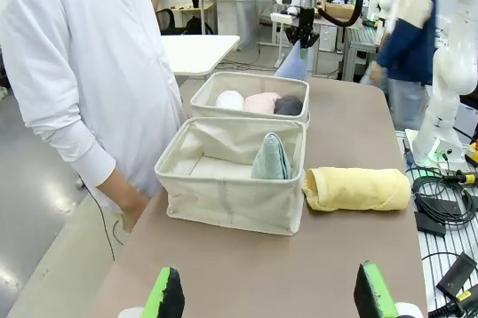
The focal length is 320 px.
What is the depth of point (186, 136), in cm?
73.9
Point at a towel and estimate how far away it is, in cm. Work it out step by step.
Position in the image: (331, 189)
Opposite edges: (356, 169), (356, 210)
Size in the image = 210 - 169 = 41 px
Actual size: about 8.8 cm
Depth = focal length * actual size / size in the image = 320 * 8.8 / 41 = 68.7 cm
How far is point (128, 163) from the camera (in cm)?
74.9
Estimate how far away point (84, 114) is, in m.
0.627
